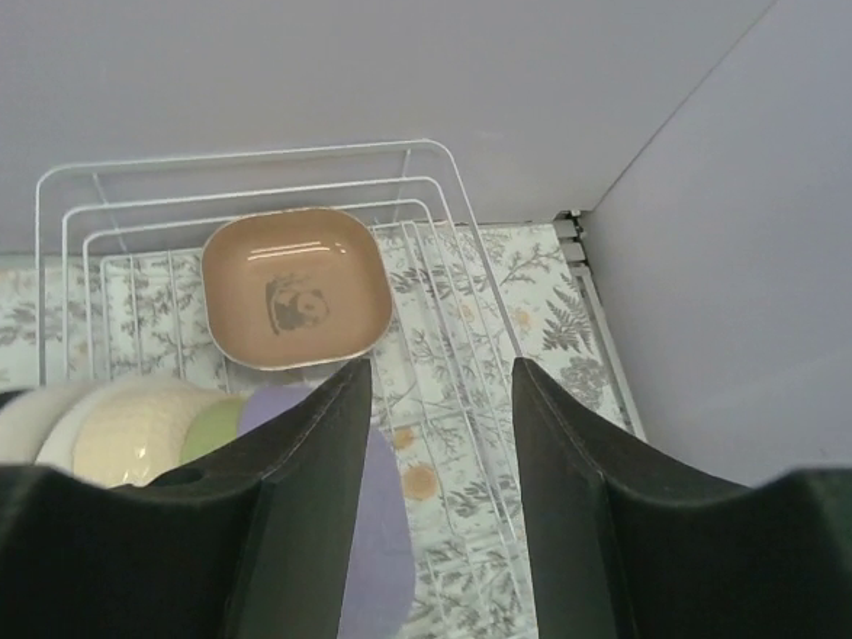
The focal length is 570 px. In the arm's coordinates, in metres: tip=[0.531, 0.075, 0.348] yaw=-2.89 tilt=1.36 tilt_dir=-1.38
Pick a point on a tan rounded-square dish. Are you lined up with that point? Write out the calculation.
Tan rounded-square dish: at (295, 281)
Where the gripper would land if lowered vertically: (333, 515)
Offset right in the image ≈ -0.051 m
Offset up in the image ≈ 0.189 m
Image right, in the arm's axes = (cos(yaw), sin(yaw)) = (cos(-2.89), sin(-2.89)) = (-0.969, -0.249)
Image up, in the arm's axes = (-sin(yaw), cos(yaw)) = (0.249, -0.969)
Move = offset right × image right + offset up × image up = -0.051 × (-0.969, -0.249) + 0.189 × (0.249, -0.969) = (0.096, -0.170) m
Goal = tip + move = (0.531, 0.075) + (0.096, -0.170) = (0.627, -0.095) m
Distance to move = √(0.096² + (-0.170)²) = 0.195 m
Lined up (within 0.02 m)? 0.195 ≥ 0.02, so no
